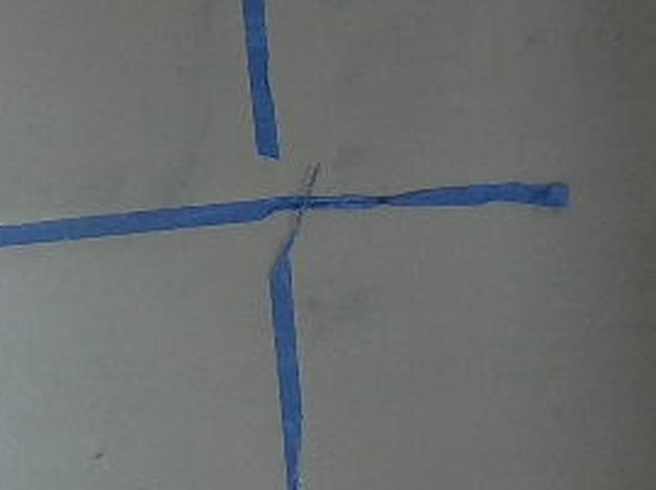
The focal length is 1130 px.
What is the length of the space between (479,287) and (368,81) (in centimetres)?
11.0

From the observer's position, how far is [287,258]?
20.80 inches

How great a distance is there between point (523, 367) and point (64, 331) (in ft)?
0.71

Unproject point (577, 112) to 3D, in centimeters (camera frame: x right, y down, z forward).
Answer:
(11.3, -6.1, 53.7)

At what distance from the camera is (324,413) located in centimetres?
54.2

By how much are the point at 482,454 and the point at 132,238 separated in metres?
0.19

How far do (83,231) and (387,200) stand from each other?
0.463 feet

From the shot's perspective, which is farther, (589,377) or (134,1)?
(589,377)

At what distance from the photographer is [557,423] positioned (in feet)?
1.83

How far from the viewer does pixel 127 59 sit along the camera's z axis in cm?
50.4

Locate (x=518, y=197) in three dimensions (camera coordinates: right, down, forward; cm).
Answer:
(8.7, -2.2, 53.9)

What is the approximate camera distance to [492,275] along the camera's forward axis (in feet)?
1.78

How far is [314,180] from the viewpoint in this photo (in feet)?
1.72

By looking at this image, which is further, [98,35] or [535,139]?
[535,139]

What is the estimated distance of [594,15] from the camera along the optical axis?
1.743ft

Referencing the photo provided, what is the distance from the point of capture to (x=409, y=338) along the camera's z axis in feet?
1.78

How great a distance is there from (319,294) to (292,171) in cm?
5.9

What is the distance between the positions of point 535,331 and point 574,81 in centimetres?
11.7

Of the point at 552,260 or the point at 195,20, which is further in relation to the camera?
the point at 552,260

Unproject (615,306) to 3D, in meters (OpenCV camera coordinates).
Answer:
(0.132, 0.028, 0.553)

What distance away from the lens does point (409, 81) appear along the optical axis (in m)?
0.52
